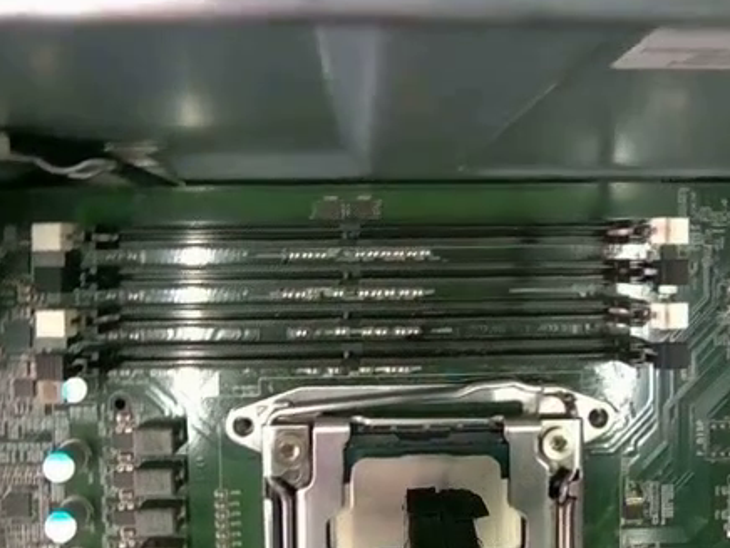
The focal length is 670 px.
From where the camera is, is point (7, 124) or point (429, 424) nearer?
point (7, 124)

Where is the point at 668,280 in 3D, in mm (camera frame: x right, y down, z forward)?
(74, 2, 158)

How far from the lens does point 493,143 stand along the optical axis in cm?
12.6

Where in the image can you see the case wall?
(402,89)

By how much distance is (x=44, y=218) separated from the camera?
174 mm

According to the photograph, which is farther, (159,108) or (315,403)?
(315,403)

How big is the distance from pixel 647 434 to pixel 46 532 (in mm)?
161

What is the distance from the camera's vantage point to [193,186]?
173 mm

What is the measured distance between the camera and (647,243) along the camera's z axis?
0.161 meters

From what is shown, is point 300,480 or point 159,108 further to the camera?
point 300,480

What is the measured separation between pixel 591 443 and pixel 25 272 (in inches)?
6.12

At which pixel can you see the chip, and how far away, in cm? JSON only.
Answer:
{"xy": [369, 516], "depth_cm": 17.0}

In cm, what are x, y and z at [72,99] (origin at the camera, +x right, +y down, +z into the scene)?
(-4.5, -2.7, 10.3)

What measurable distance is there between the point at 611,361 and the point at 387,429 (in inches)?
2.46

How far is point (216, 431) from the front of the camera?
17.6 centimetres

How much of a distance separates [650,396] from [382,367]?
2.87 inches

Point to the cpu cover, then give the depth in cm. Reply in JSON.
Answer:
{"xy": [287, 466], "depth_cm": 17.1}

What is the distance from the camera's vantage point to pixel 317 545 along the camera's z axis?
0.171 meters

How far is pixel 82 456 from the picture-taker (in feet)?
0.573

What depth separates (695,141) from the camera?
0.123 meters
